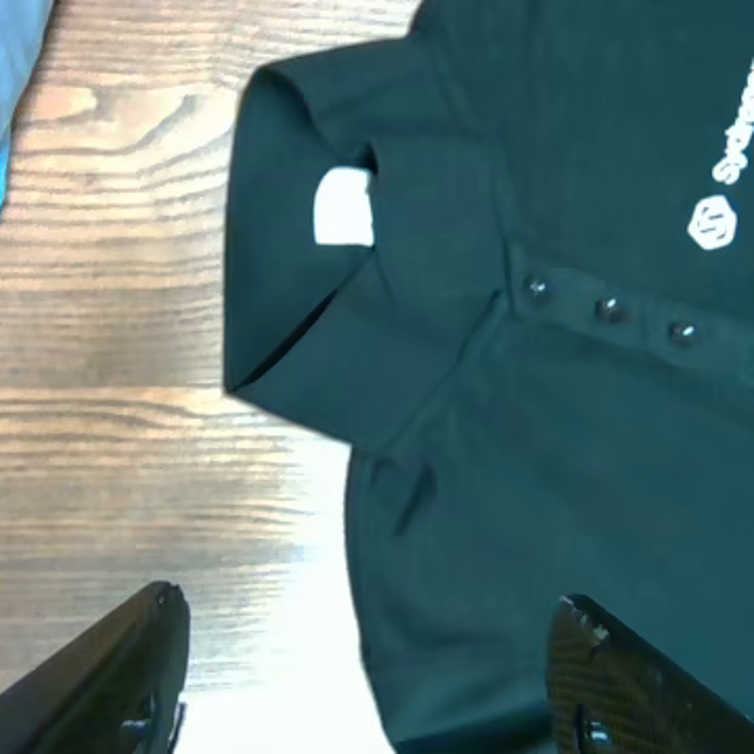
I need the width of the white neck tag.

23 millimetres

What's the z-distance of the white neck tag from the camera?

284 millimetres

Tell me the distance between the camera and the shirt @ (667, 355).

294 millimetres

